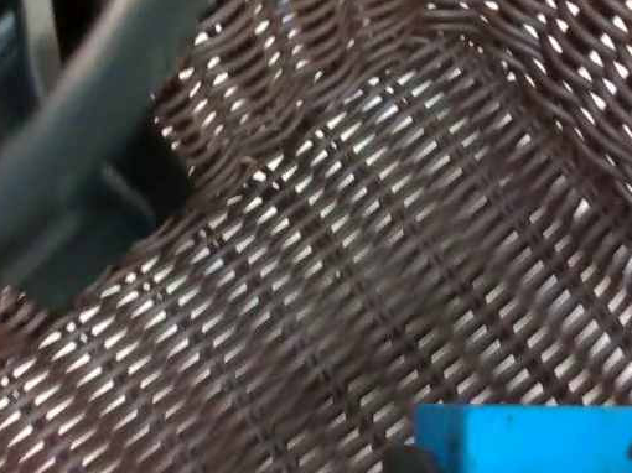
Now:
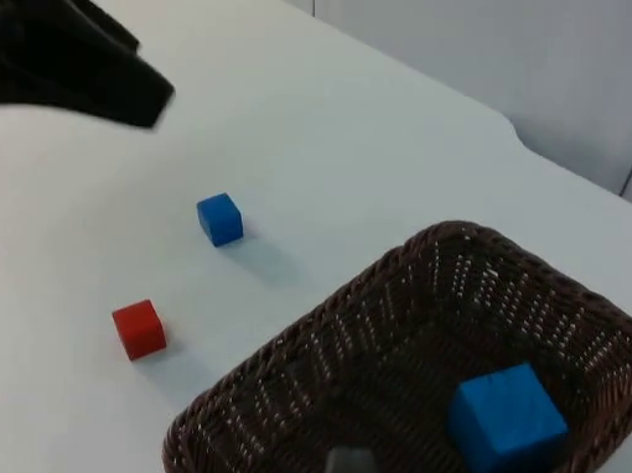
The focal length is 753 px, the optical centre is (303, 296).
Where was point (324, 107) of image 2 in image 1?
out of view
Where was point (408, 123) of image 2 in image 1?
out of view
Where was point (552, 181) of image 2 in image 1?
out of view
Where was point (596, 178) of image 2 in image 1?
out of view
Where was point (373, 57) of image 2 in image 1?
out of view
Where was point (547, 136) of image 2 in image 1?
out of view
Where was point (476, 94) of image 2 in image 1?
out of view
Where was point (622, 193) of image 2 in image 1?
out of view
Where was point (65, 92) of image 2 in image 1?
moved
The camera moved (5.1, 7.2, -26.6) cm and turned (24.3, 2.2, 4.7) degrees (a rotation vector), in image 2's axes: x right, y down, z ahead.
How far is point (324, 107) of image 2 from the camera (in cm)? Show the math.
Match in image 1: out of view, so can't triangulate
Depth by eye ≈ 77.0 cm
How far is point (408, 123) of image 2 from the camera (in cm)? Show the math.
Match in image 1: out of view, so can't triangulate
Depth by eye ≈ 75.5 cm
